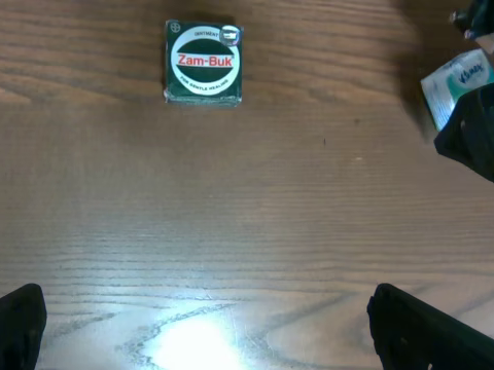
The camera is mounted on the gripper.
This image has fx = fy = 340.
TCP to the green Zam-Buk box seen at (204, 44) along tool axis:
22.2 cm
the pale green packet offset from fingertips along pointing direction:
23.1 cm
pre-approach end effector alignment for the pale green packet:
22.6 cm right, 3.5 cm up
